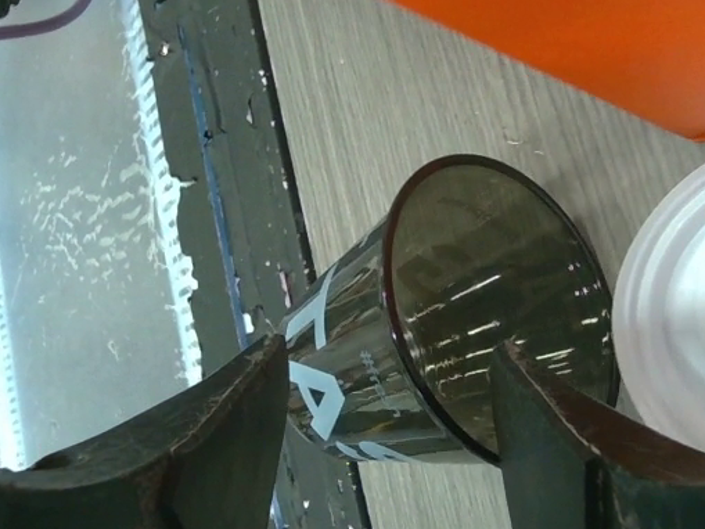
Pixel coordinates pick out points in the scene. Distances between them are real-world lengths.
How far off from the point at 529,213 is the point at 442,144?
65 millimetres

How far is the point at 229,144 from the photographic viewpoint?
33.6 cm

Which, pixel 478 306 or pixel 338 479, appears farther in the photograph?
pixel 338 479

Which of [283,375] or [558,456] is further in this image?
[283,375]

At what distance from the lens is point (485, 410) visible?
0.150 m

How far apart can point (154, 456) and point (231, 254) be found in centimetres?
26.1

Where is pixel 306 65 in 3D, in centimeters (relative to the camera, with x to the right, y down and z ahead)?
(-2.1, -9.4, 28.9)

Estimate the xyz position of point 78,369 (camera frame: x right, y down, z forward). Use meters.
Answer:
(-0.219, 0.085, 0.497)

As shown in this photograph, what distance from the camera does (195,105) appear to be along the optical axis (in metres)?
0.357

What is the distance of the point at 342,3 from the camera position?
270 mm

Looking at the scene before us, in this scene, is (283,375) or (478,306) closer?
(283,375)

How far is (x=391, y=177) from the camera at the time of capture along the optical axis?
25.1cm

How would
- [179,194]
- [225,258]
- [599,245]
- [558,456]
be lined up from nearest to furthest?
[558,456], [599,245], [225,258], [179,194]

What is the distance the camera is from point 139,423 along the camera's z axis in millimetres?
95

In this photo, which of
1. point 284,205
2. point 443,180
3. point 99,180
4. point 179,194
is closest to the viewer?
point 443,180

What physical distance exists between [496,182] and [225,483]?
11.4cm

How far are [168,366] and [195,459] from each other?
0.320 m

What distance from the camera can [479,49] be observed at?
218 mm

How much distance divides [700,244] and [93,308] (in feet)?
1.400

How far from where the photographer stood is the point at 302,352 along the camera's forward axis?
0.179m

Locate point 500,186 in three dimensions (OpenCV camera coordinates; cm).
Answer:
(4.3, -2.3, 17.2)

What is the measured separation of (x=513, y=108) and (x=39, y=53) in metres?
0.494

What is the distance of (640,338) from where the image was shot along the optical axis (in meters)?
0.175
